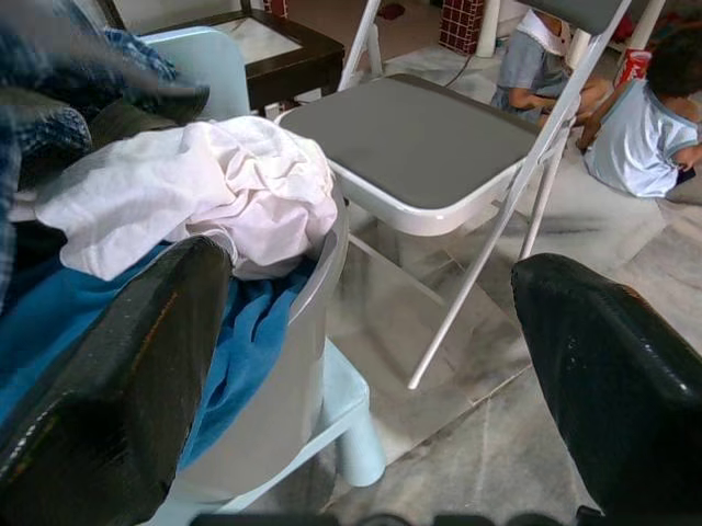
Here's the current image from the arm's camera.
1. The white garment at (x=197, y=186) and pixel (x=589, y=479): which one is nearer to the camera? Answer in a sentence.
Pixel (x=589, y=479) is closer.
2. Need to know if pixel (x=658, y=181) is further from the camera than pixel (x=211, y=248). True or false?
True
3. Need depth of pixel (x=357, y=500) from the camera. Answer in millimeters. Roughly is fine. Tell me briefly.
Around 754 millimeters.
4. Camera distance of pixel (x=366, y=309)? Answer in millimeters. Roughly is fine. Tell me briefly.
About 1003 millimeters.
